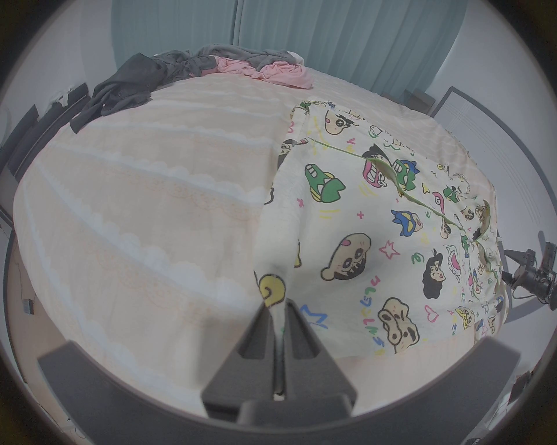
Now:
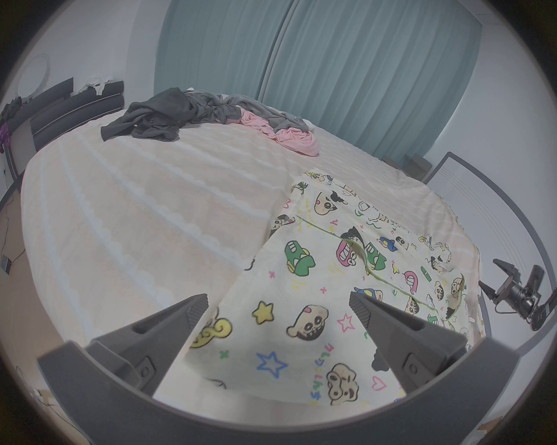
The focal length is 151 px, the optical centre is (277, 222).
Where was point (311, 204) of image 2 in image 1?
[321, 123]
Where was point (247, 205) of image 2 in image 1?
[241, 135]
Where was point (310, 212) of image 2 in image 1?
[321, 132]
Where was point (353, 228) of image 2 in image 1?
[374, 145]
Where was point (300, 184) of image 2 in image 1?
[302, 104]
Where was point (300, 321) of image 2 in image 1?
[336, 258]
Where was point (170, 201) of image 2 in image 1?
[149, 153]
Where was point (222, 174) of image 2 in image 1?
[206, 114]
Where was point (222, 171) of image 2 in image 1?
[205, 112]
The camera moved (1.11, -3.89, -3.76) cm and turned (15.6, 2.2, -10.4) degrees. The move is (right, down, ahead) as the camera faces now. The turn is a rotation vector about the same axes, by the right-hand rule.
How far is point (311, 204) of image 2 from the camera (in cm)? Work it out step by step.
In image 1: (321, 123)
Lens distortion: too large to triangulate
Depth by eye: about 24.1 cm
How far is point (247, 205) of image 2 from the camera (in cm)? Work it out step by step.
In image 1: (241, 135)
Lens distortion: too large to triangulate
Depth by eye: about 22.4 cm
